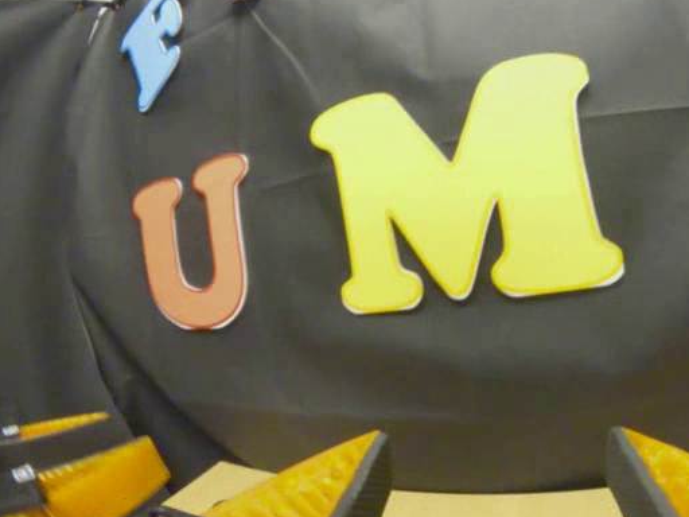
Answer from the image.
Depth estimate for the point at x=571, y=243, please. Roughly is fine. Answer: Close to 41 cm.
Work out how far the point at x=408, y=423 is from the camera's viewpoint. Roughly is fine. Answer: That's 55 cm.
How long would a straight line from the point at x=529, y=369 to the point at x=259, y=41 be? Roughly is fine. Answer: Somewhere around 68 cm.
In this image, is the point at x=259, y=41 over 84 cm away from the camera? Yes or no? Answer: no
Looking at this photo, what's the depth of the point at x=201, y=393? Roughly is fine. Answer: Its depth is about 75 cm.
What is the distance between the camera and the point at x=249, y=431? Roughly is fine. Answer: 72 cm.
